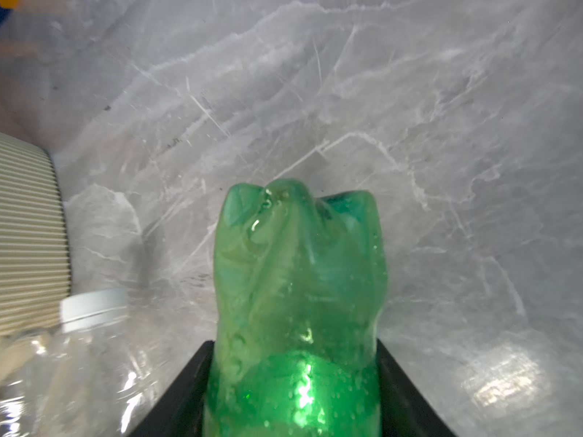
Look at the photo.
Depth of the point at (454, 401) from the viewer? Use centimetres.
Close to 11.8 cm.
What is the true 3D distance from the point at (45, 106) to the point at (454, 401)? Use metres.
Just about 0.414 m.
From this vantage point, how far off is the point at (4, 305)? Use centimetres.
About 17.2 cm.
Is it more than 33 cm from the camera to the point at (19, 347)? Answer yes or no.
no
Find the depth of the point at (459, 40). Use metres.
The camera is 0.134 m from the point at (459, 40).
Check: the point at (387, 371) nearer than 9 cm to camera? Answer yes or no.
yes
